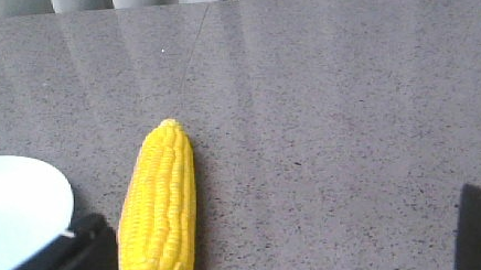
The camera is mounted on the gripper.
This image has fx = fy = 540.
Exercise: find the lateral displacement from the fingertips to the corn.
3.2 inches left

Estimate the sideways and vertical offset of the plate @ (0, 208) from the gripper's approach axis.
8.8 inches left; 6.3 inches down

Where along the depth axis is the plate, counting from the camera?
approx. 16.9 inches

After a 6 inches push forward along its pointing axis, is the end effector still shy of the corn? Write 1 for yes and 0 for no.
1

